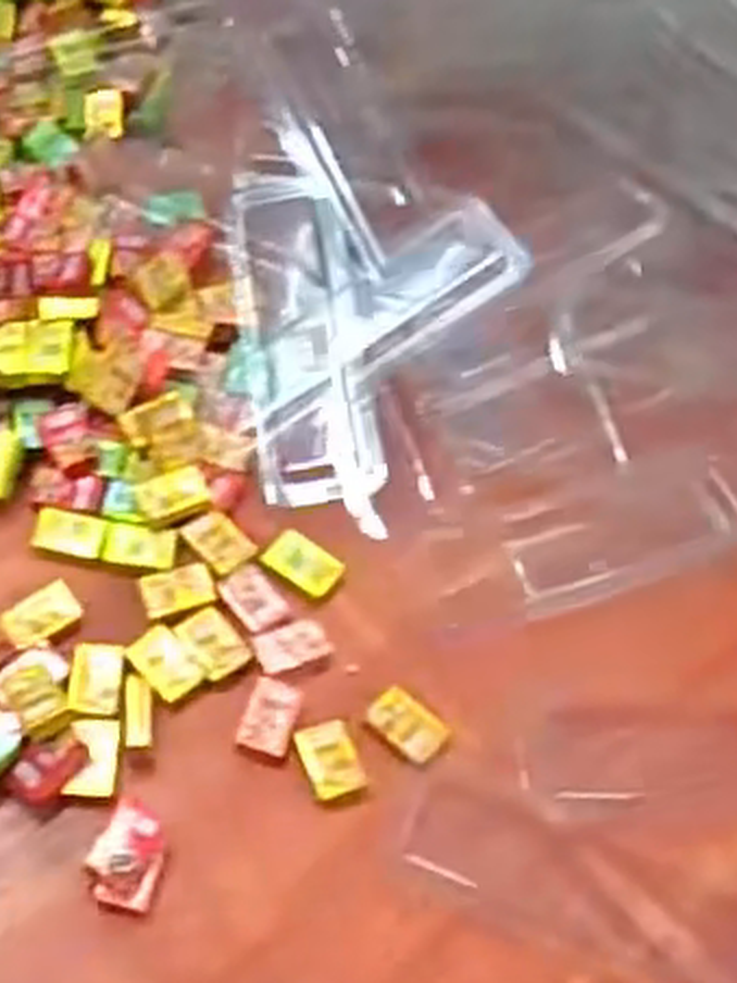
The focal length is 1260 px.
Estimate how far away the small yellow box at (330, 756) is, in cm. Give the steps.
Edges: (315, 724), (344, 798)
True size: about 2.6 cm
Apparent size = sqrt((344 - 315)^2 + (798 - 724)^2) = 79 px
Depth = focal length * true size / apparent size = 1260 * 2.6 / 79 = 41.5 cm
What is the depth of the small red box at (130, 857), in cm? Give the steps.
Edges: (137, 802), (100, 905)
True size: about 3.5 cm
Apparent size = sqrt((137 - 100)^2 + (905 - 802)^2) = 109 px
Depth = focal length * true size / apparent size = 1260 * 3.5 / 109 = 40.5 cm
